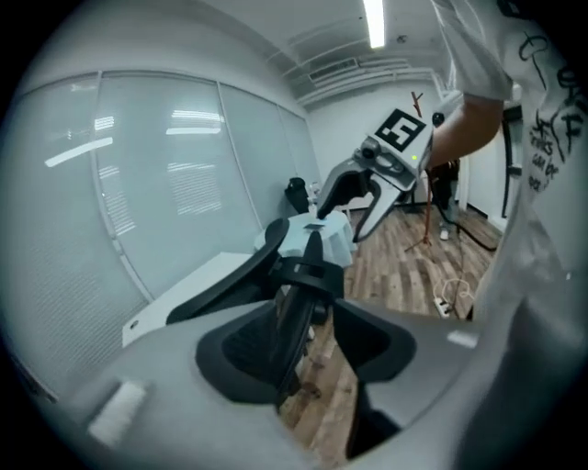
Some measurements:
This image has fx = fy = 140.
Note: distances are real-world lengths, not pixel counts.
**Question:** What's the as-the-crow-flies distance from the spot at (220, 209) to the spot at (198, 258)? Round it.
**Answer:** About 46 centimeters

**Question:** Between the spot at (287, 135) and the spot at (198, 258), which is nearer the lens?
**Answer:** The spot at (198, 258)

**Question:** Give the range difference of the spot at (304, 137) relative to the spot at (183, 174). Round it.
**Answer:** About 180 centimeters

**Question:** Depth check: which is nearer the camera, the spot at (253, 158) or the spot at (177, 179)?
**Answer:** The spot at (177, 179)

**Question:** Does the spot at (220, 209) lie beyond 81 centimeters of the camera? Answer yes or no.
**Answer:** Yes

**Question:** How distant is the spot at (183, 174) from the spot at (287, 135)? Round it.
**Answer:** About 190 centimeters

